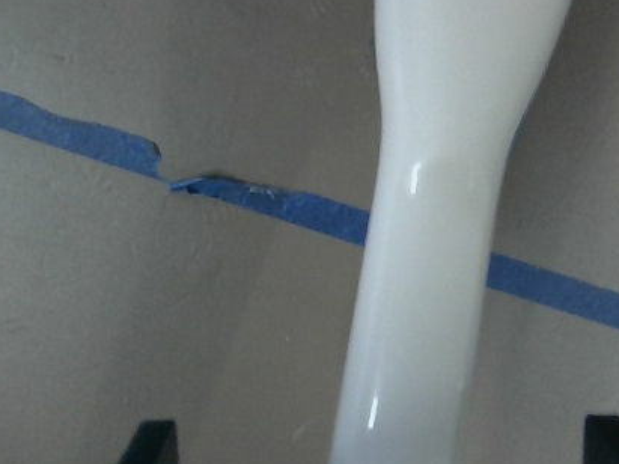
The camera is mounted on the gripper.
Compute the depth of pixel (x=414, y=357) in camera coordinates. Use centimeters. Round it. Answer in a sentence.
From the viewpoint of this photo, pixel (x=414, y=357) is 15 cm away.

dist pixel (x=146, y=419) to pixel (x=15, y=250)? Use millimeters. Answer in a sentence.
As the crow flies, pixel (x=146, y=419) to pixel (x=15, y=250) is 62 mm.

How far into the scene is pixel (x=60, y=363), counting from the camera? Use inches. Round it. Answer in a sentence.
The range from the camera to pixel (x=60, y=363) is 8 in.

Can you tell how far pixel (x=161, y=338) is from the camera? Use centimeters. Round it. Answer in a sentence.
Pixel (x=161, y=338) has a depth from the camera of 20 cm.

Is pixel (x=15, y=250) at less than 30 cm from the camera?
yes

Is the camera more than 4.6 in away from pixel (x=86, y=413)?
yes

